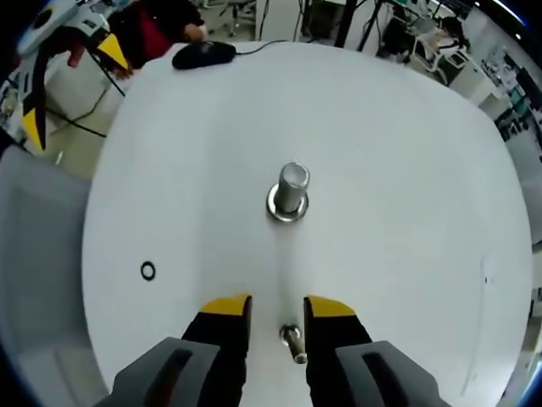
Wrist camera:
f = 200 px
small bolt pixel: (292, 343)
loose washer in frame: yep
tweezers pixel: not in frame
point (151, 310) distance from the big bolt @ (288, 194) (centimeters): 16.5
